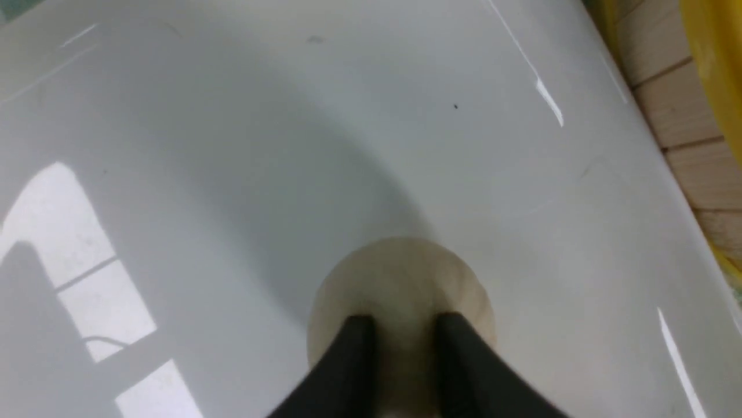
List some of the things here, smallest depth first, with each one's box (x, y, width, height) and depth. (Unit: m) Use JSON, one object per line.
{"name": "light wooden block", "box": [616, 0, 74, 87], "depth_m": 0.120}
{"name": "light wooden block", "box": [634, 62, 88, 85], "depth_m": 0.122}
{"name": "light wooden block", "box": [665, 138, 77, 72], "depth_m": 0.125}

